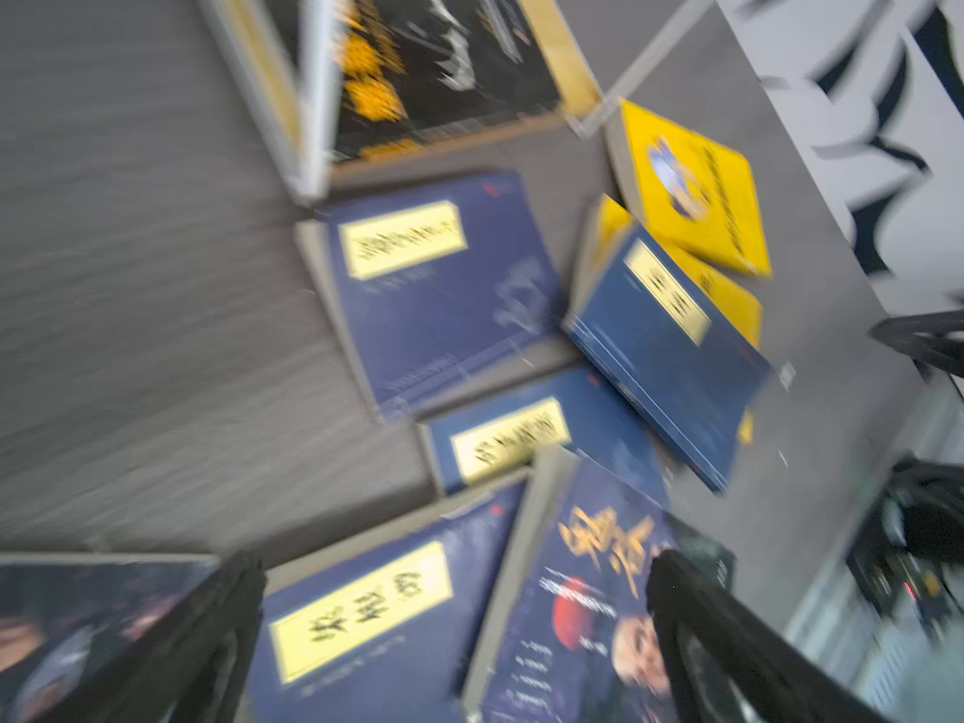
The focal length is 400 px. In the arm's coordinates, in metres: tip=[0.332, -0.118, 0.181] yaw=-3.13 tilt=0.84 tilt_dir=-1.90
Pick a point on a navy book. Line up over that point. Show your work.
Navy book: pixel (429, 264)
Going straight down, the gripper lands at: (352, 522)
Offset right in the image ≈ 0.039 m
Offset up in the image ≈ 0.158 m
Image right, in the arm's axes = (cos(yaw), sin(yaw)) = (cos(-3.13), sin(-3.13)) = (-1.000, -0.012)
Image up, in the arm's axes = (-sin(yaw), cos(yaw)) = (0.012, -1.000)
Move = offset right · image right + offset up · image up = 0.039 · (-1.000, -0.012) + 0.158 · (0.012, -1.000) = (-0.037, -0.158) m
New position = tip + move = (0.332, -0.118) + (-0.037, -0.158) = (0.295, -0.276) m
Length of the move = √((-0.037)² + (-0.158)²) = 0.162 m
Lined up before moving (within 0.02 m)? 0.162 ≥ 0.02, so no
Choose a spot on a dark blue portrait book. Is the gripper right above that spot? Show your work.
Dark blue portrait book: pixel (569, 410)
Going straight down, the gripper lands at: (352, 522)
Offset right in the image ≈ 0.159 m
Offset up in the image ≈ 0.070 m
Image right, in the arm's axes = (cos(yaw), sin(yaw)) = (cos(-3.13), sin(-3.13)) = (-1.000, -0.012)
Image up, in the arm's axes = (-sin(yaw), cos(yaw)) = (0.012, -1.000)
Move = offset right · image right + offset up · image up = 0.159 · (-1.000, -0.012) + 0.070 · (0.012, -1.000) = (-0.158, -0.072) m
New position = tip + move = (0.332, -0.118) + (-0.158, -0.072) = (0.174, -0.190) m
Length of the move = √((-0.158)² + (-0.072)²) = 0.174 m
Lined up (within 0.02 m)? 0.174 ≥ 0.02, so no
